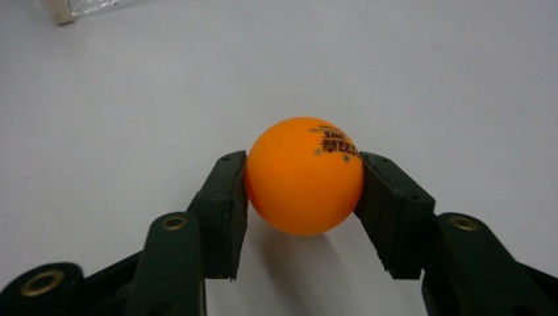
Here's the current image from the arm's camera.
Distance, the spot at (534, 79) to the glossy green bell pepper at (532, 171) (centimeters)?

I can't answer that: there isn't a glossy green bell pepper in the photo.

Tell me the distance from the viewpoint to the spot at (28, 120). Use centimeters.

Depth: 14.0 centimeters.

